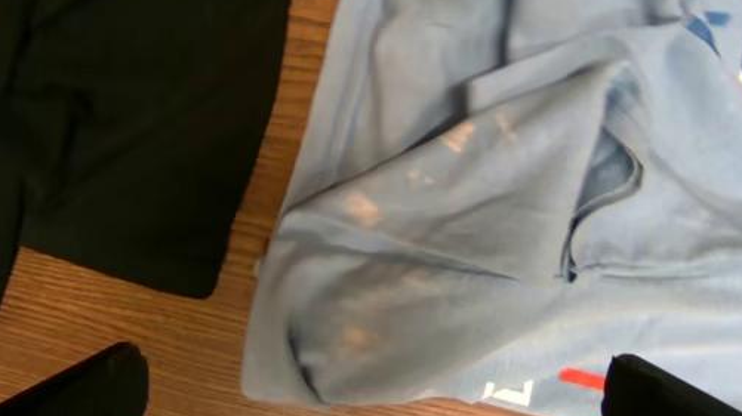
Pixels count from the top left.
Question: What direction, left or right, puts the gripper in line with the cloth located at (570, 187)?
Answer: Right.

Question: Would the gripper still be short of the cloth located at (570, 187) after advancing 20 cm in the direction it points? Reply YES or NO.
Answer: NO.

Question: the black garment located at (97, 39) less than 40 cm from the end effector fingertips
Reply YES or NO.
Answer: YES.

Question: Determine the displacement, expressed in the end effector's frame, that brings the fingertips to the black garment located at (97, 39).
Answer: Left by 13.4 cm, then up by 4.2 cm, then forward by 16.7 cm.

